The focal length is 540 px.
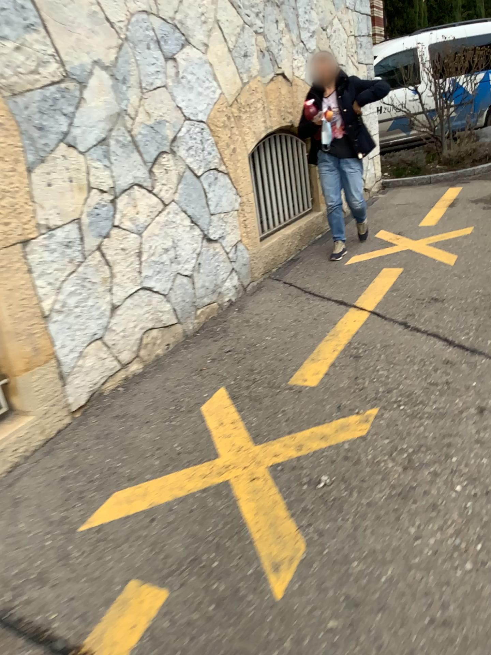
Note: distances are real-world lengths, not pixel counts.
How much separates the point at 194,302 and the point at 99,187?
1.02m

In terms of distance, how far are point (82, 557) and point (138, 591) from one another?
277mm

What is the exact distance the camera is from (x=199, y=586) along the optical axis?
160 cm

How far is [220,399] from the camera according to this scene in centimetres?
256

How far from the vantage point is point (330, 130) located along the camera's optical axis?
412 cm

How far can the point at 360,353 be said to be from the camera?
281cm

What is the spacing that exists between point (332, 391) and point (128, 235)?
53.0 inches

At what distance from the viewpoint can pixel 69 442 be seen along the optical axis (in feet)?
7.92

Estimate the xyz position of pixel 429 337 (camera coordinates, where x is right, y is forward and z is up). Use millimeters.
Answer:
(981, 2861, -92)

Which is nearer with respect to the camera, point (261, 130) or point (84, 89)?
point (84, 89)

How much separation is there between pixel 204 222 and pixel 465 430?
2.09 m

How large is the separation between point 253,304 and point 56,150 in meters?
1.70

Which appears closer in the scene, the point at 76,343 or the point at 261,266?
the point at 76,343

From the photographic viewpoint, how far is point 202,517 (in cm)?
188

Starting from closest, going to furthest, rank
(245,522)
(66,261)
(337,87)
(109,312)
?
(245,522)
(66,261)
(109,312)
(337,87)

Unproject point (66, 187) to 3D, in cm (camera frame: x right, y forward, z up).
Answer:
(-82, 250, 62)

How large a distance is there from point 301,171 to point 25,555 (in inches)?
158

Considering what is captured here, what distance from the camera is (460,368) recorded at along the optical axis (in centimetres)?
252

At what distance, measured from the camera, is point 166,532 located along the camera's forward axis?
6.02 feet

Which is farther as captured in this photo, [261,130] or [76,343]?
[261,130]

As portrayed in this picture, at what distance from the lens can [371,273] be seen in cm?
397

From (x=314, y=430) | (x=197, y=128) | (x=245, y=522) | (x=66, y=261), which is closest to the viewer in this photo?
(x=245, y=522)

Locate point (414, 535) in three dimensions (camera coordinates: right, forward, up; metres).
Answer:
(0.52, 1.65, -0.65)
